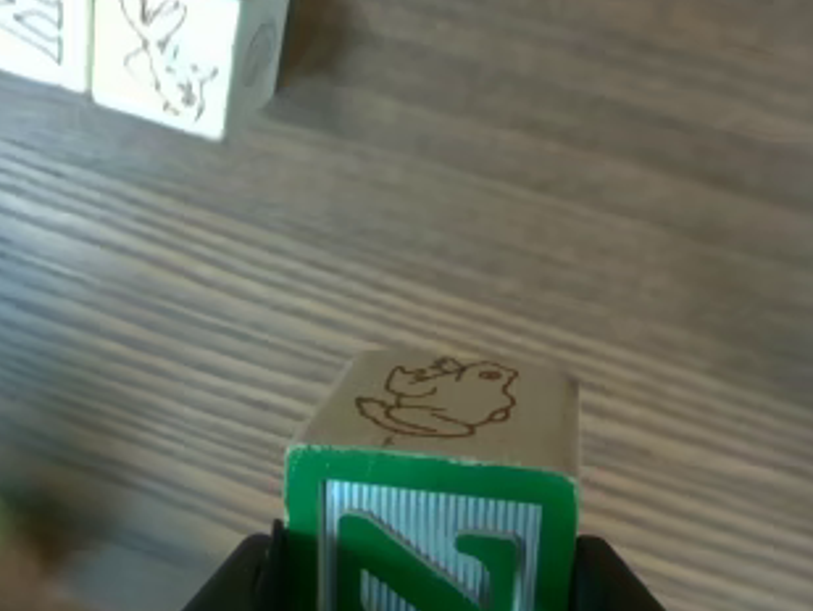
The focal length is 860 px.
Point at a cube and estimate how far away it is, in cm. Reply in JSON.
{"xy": [432, 451], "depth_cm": 8.5}
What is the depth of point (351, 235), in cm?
21.0
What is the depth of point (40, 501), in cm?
29.2
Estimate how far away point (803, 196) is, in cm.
18.2
